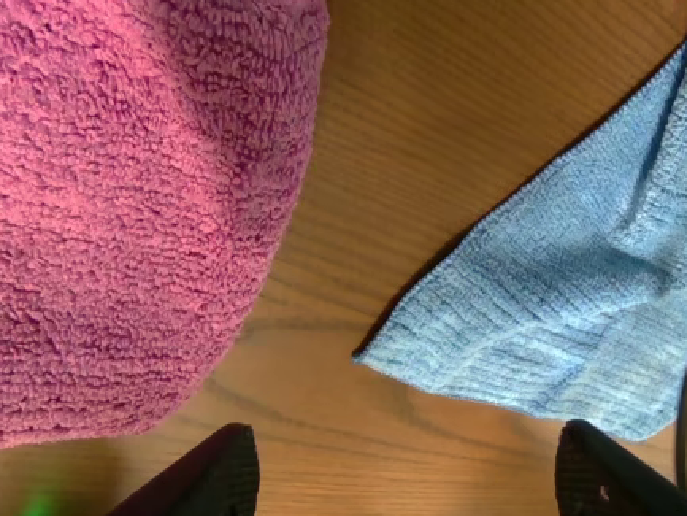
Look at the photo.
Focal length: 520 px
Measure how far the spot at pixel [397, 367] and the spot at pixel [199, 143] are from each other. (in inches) ~7.3 inches
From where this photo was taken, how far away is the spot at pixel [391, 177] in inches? ~8.4 inches
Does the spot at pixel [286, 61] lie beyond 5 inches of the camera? no
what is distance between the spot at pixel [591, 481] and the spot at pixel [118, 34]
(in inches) ~4.5 inches
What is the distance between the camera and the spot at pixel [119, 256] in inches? ~5.2 inches
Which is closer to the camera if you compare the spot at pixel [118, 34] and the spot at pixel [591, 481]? the spot at pixel [591, 481]
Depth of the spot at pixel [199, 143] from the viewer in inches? ~4.7 inches
